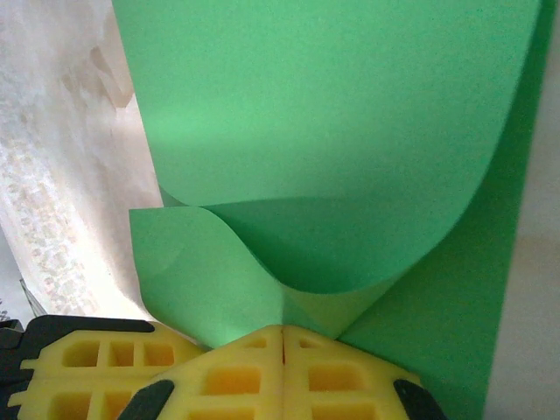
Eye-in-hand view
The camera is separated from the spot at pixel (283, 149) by 72 millimeters.
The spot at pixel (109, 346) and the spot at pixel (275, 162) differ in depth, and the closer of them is the spot at pixel (275, 162).
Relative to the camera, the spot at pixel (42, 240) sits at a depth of 306 millimeters.
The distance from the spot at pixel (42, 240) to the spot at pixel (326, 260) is 322 millimeters.
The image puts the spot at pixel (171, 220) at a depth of 100 millimeters.
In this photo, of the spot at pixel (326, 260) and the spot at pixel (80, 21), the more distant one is the spot at pixel (80, 21).
